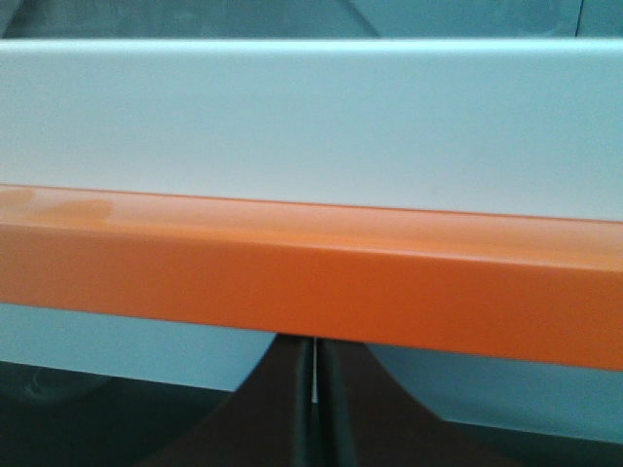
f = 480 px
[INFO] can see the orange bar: true
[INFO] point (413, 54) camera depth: 99 mm
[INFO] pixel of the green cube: green cube not found
